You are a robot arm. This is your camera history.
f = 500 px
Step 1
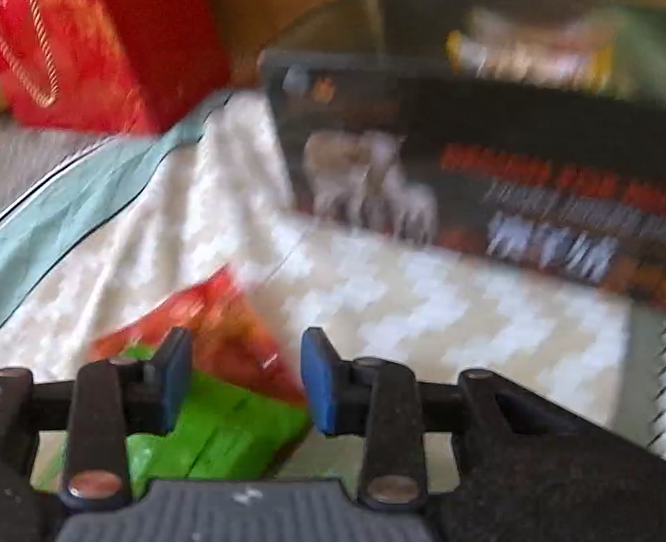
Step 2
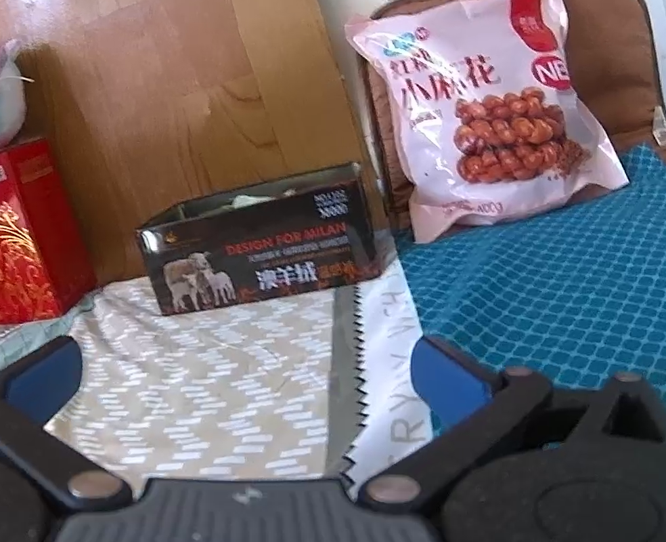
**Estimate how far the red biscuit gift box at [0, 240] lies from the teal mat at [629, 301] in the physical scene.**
57.8 centimeters

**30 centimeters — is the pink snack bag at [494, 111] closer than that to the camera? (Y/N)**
N

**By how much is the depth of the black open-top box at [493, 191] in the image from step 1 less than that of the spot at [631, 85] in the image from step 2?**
32.2 centimeters

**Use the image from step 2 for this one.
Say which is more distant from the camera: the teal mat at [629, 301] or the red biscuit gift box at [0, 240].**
the red biscuit gift box

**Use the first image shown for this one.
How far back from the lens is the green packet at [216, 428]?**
13.6 centimeters

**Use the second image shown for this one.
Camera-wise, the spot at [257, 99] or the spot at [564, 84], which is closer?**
the spot at [564, 84]

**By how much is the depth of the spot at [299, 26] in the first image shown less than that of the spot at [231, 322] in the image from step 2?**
18.4 centimeters

